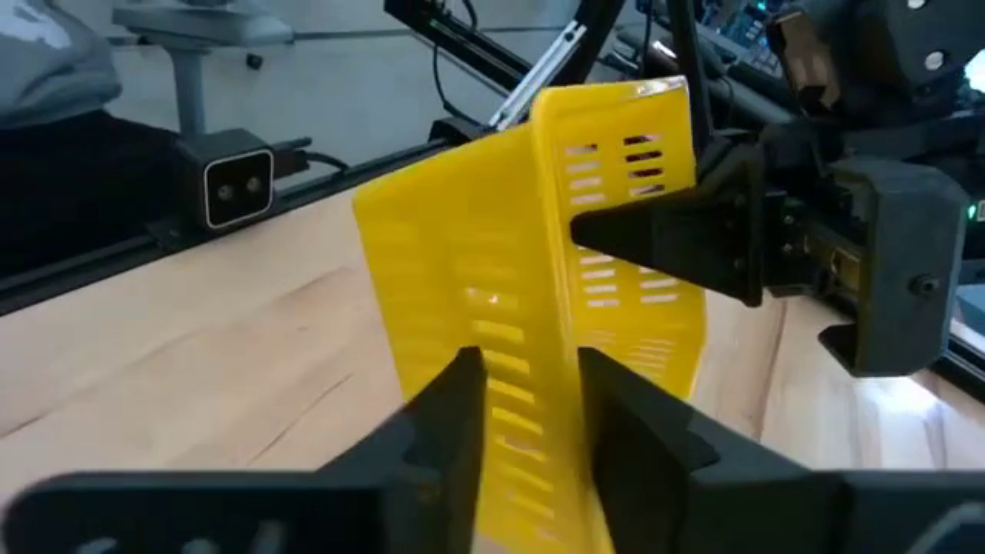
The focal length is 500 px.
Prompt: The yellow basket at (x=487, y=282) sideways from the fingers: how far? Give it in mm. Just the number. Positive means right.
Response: -11

